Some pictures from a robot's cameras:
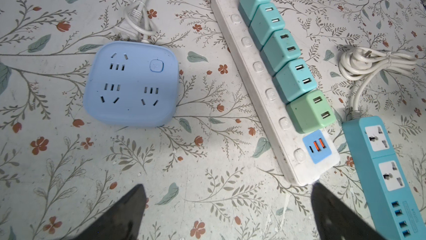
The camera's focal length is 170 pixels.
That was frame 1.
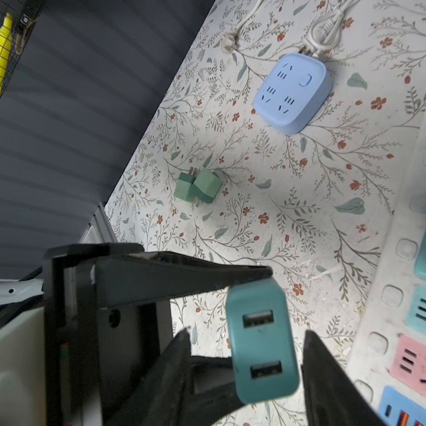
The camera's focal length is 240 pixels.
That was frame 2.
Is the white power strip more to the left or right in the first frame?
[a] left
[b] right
b
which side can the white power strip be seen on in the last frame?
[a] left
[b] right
b
